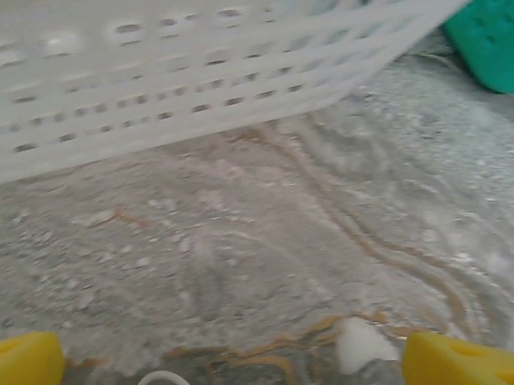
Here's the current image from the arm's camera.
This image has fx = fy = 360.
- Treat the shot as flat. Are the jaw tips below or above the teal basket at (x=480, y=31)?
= below
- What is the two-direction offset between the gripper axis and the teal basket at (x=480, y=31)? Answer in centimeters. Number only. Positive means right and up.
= 11.2, 7.9
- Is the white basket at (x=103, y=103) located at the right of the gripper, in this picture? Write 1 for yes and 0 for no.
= 0
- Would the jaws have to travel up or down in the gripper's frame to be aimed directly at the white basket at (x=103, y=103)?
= up
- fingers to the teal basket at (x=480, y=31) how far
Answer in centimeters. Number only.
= 17.7
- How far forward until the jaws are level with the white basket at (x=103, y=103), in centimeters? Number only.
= 2.3
